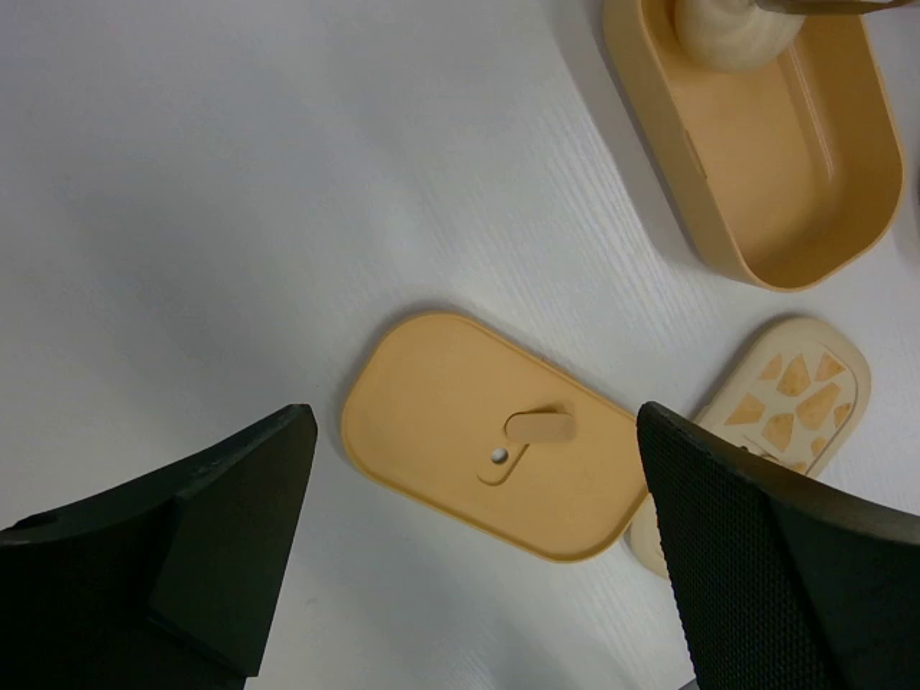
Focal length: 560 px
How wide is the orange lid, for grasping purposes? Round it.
around 0.10 meters
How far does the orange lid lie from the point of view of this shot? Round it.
around 0.31 meters
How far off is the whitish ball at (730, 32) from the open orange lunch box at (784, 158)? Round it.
around 0.09 meters
